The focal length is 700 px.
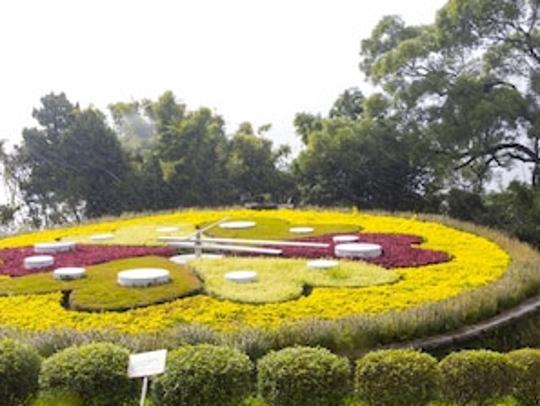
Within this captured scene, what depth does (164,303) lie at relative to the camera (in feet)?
35.6

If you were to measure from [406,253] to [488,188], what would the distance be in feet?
49.9

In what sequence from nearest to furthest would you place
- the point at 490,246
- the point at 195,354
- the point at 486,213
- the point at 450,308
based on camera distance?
the point at 195,354 < the point at 450,308 < the point at 490,246 < the point at 486,213

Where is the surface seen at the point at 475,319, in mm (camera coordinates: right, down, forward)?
(3006, 1725, 10677)

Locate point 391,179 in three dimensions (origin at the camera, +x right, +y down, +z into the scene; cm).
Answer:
(484, -94, 2885)

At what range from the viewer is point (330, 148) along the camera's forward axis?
28079mm

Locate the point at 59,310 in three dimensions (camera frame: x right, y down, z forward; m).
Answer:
(-3.28, 1.67, 10.56)

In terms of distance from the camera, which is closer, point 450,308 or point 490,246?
point 450,308

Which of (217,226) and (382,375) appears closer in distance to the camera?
(382,375)

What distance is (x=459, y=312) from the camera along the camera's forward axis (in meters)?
10.3

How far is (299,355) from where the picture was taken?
7.61 m

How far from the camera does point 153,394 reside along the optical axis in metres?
7.33

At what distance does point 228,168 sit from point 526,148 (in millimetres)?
11551

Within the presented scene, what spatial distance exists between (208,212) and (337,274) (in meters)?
9.93

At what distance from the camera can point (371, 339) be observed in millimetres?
9295

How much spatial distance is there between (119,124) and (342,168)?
32.9 feet

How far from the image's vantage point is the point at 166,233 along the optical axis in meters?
17.5

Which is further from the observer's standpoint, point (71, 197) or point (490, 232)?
point (71, 197)

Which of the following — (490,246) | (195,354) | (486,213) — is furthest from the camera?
(486,213)

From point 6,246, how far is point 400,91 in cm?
1674

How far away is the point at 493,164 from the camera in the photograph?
93.7ft

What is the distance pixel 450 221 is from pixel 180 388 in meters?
13.8

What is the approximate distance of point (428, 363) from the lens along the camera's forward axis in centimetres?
775
